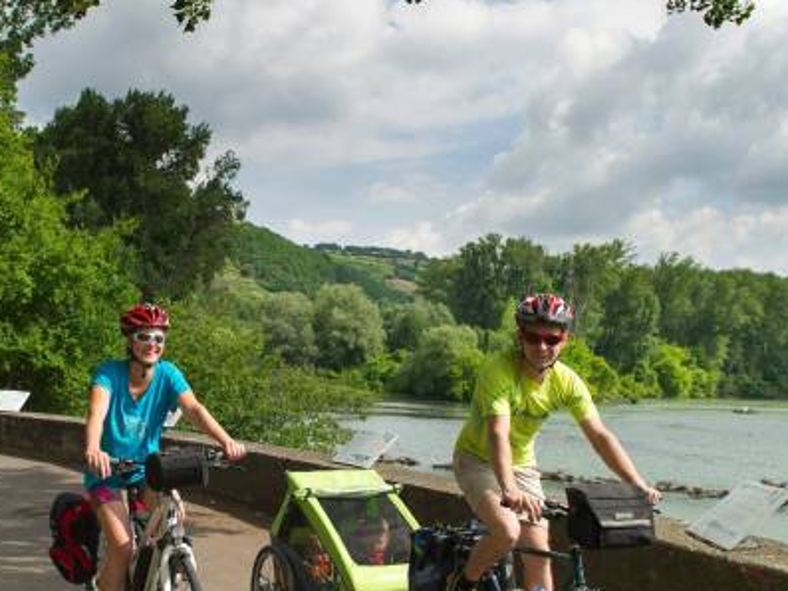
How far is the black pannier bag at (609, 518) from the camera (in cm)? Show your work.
Edge pixels: (567, 514), (655, 514)
Real size ≈ 31.8 cm
Apparent size = 655 - 567 = 88 px
Focal length ≈ 1110 px
Depth = focal length * real size / apparent size = 1110 * 31.8 / 88 = 401.1 cm
